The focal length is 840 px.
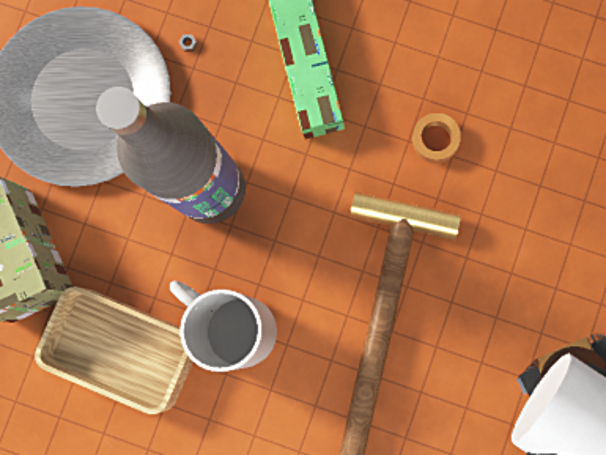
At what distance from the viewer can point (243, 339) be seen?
86.3 centimetres

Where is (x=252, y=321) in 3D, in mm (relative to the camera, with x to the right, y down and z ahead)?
(-51, 97, 864)

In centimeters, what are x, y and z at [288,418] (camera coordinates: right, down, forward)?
(-1.4, 19.4, 85.1)

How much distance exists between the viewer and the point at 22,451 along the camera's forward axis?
34.40 inches

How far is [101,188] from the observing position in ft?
2.966

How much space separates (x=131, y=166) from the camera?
0.685 meters

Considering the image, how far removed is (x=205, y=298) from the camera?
778mm

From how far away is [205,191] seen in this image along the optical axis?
2.469ft

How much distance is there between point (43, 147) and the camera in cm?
90.8

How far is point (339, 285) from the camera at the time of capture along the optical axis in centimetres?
86.4

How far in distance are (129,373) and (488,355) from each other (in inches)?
14.45

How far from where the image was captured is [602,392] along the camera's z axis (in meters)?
0.473

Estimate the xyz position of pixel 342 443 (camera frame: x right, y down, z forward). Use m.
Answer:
(0.039, 0.214, 0.825)
